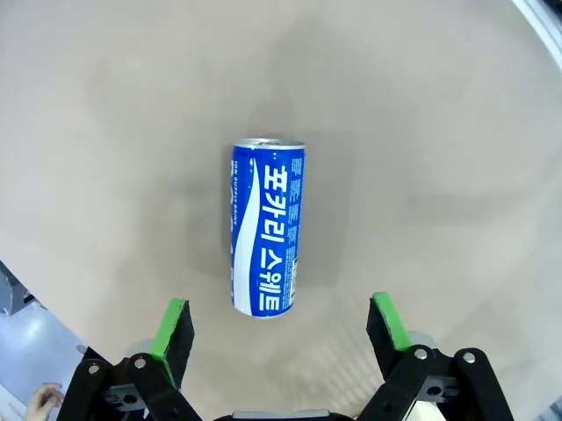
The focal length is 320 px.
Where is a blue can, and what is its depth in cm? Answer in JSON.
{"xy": [266, 166], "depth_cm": 19.9}
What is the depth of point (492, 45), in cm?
20.7
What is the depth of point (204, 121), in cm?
24.0
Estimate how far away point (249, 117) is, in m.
0.239
